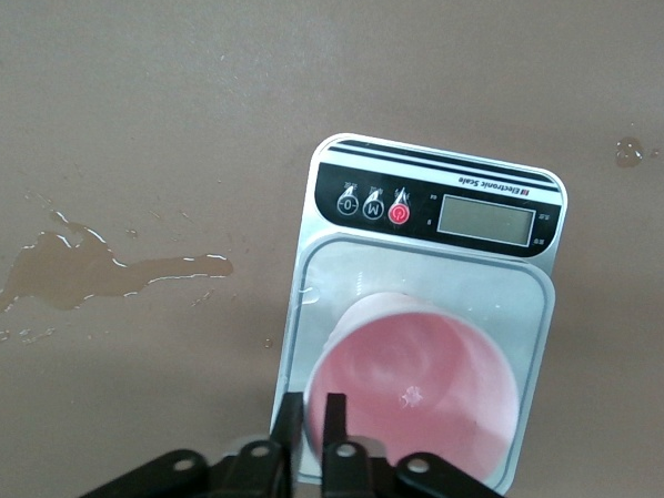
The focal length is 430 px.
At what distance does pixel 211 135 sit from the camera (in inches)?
10.02

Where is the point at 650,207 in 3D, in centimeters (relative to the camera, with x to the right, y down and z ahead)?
(19.5, -2.5, 25.8)

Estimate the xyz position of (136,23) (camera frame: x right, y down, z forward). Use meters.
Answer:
(-0.111, -0.128, 0.246)

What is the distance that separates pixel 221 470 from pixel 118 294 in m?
0.185

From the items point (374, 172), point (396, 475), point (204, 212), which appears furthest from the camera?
point (204, 212)

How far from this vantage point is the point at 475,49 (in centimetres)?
24.7

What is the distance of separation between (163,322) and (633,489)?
1.087 ft

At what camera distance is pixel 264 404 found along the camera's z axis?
27.6 centimetres

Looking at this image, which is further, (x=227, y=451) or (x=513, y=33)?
(x=227, y=451)

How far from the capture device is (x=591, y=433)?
0.277 m

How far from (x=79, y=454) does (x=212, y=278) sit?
14.9 centimetres

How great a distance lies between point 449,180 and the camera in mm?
235

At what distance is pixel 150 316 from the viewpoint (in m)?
0.268

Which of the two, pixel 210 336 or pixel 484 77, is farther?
pixel 210 336

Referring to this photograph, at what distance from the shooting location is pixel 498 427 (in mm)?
168

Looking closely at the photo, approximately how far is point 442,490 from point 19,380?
0.940 feet

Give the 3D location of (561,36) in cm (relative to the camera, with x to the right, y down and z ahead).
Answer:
(13.2, -12.3, 24.6)

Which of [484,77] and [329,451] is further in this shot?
[484,77]

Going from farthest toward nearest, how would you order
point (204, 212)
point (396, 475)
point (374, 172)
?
point (204, 212), point (374, 172), point (396, 475)

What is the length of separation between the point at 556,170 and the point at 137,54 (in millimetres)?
255

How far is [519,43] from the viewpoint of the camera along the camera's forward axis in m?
0.247

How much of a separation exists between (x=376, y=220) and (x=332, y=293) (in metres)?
0.047

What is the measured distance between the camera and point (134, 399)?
275mm
